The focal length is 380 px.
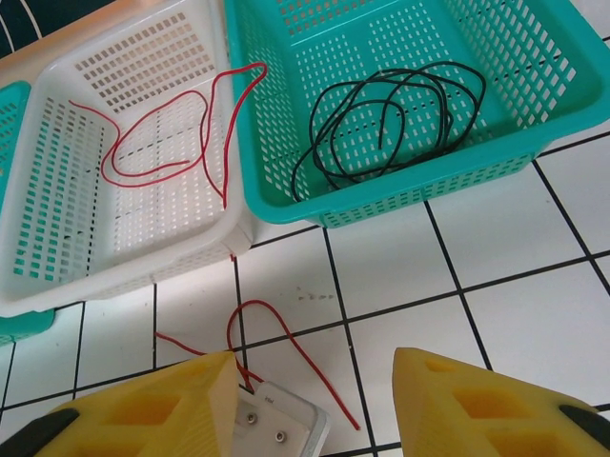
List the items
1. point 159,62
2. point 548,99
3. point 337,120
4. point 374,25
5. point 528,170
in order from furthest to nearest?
point 159,62, point 374,25, point 337,120, point 528,170, point 548,99

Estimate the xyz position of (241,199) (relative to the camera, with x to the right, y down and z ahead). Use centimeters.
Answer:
(-4.9, -2.5, 29.0)

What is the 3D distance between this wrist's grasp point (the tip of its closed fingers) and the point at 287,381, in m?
0.253

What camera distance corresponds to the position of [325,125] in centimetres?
41.6

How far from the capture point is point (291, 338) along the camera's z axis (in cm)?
33.5

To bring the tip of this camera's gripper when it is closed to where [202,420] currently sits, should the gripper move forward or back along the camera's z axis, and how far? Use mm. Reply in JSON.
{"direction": "back", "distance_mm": 26}

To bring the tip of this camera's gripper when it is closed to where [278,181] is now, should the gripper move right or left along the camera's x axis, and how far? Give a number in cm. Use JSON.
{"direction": "left", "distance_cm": 2.4}

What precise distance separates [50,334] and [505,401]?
504 millimetres

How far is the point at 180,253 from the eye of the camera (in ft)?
0.942

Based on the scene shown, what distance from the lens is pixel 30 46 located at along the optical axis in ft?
1.684

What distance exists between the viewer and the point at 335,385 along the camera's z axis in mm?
313

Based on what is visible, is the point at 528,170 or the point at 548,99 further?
the point at 528,170

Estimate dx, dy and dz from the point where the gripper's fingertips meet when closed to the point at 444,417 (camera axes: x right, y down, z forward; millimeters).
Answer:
(21, -4, -33)

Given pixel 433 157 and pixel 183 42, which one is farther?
pixel 183 42

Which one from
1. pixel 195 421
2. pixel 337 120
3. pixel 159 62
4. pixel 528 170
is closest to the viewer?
pixel 195 421

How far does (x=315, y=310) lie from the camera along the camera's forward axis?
34.4cm

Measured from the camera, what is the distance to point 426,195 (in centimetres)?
33.2

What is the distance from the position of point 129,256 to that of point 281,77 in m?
0.275

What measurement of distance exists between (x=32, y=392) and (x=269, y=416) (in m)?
0.362

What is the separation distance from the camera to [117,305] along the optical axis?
1.383 ft

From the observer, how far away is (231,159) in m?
0.309

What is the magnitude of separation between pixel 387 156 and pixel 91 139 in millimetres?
399

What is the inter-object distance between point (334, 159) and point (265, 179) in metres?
0.121

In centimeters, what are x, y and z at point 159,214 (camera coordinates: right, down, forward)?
(-17.5, -2.1, 45.3)

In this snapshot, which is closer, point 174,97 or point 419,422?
point 419,422

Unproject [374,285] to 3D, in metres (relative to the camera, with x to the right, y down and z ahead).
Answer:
(0.062, 0.047, 0.337)

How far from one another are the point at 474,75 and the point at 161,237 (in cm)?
38.2
